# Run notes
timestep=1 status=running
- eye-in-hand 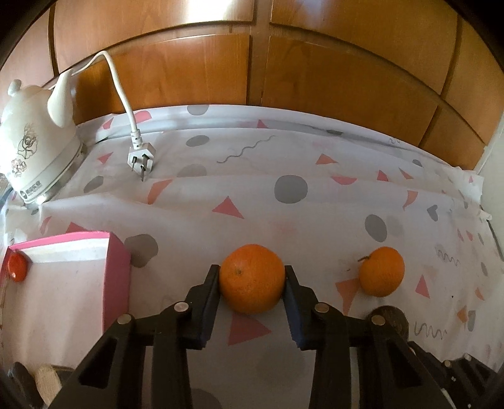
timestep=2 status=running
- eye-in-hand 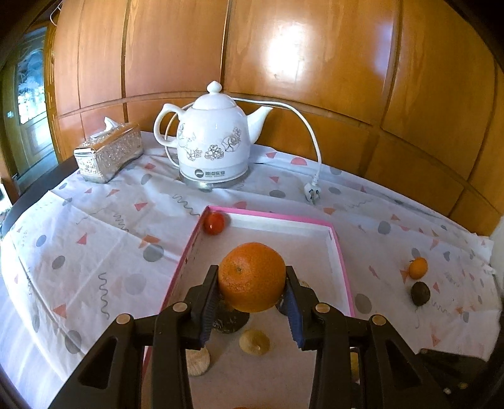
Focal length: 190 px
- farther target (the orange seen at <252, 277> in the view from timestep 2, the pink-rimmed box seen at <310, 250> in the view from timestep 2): The pink-rimmed box.
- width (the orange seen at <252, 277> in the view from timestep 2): 3.7 cm.
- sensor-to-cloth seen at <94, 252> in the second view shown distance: 21.8 cm.
